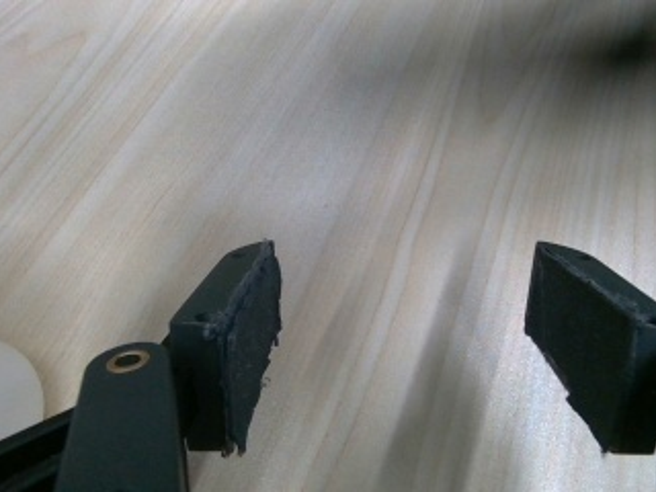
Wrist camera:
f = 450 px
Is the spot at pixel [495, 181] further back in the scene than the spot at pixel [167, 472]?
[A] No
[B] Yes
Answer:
[B]
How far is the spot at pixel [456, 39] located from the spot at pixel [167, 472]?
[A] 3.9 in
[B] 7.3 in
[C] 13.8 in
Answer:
[B]
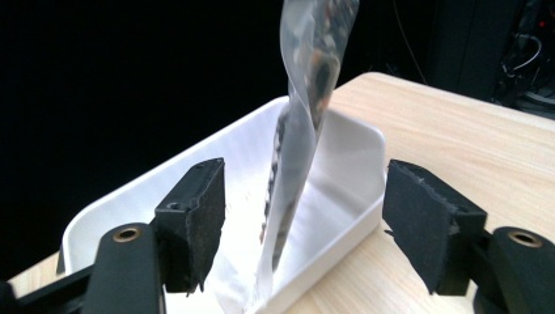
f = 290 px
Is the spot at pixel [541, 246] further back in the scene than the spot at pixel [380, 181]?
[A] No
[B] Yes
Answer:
[A]
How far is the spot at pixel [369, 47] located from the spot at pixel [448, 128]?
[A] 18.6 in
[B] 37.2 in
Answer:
[B]
